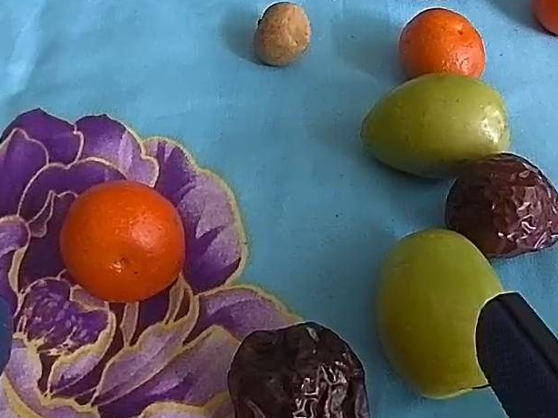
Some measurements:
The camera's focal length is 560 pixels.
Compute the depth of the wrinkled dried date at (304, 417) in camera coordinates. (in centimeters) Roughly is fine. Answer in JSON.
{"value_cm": 13}
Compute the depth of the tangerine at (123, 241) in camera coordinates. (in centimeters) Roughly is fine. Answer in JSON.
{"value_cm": 16}
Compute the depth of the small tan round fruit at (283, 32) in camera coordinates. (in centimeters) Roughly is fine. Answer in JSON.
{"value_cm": 22}
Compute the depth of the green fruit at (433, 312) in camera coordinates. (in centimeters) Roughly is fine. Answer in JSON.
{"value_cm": 14}
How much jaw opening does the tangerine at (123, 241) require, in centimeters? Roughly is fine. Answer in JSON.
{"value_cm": 4}
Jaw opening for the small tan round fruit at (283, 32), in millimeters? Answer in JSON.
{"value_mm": 23}
